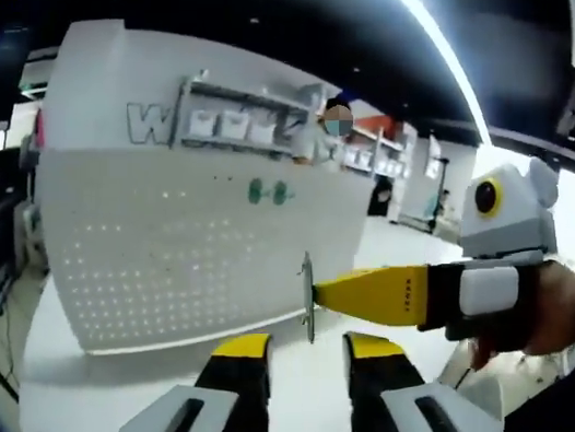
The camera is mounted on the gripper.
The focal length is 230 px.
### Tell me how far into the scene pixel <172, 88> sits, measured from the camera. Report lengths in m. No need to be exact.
Roughly 2.2 m.

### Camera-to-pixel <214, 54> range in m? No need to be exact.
It's 2.3 m away.

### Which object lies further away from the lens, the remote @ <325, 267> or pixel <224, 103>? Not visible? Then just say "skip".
skip

